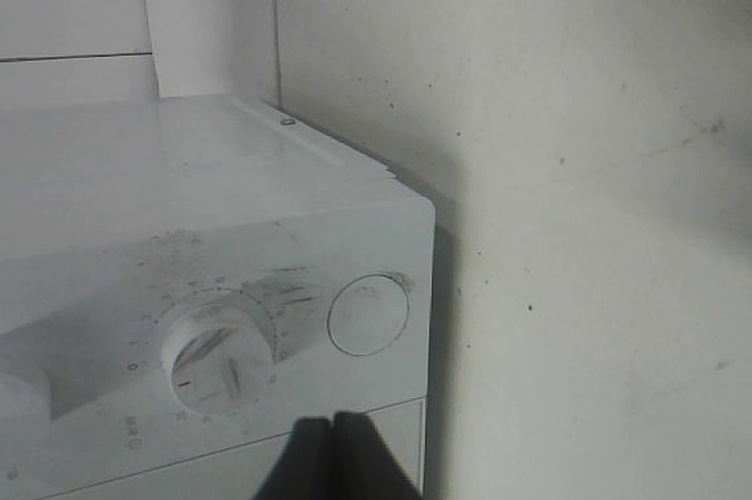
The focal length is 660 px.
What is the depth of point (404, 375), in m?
0.28
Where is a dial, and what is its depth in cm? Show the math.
Position in the image: (215, 351)
Edge pixels: (198, 307), (237, 409)
Size in pixels = √((237 - 198)² + (409 - 307)²) = 109 px
Physical size ≈ 3.9 cm
Distance from the camera = focal length × physical size / size in pixels = 660 × 3.9 / 109 = 23.6 cm
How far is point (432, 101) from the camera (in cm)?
28.3
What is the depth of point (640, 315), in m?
0.19
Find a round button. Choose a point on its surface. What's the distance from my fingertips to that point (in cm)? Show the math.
Where the fingertips would meet: pixel (329, 464), depth ≈ 12.0 cm
Round button: pixel (368, 318), depth ≈ 26.6 cm
Ahead = object depth - fingertip depth = 26.6 - 12.0 = 14.6 cm
Right of the fingertips ≈ 1.6 cm
Down from the fingertips ≈ -2.1 cm
Straight-line distance = √(ahead² + right² + down²) = √(14.6² + 1.6² + (-2.1)²) = 14.8 cm
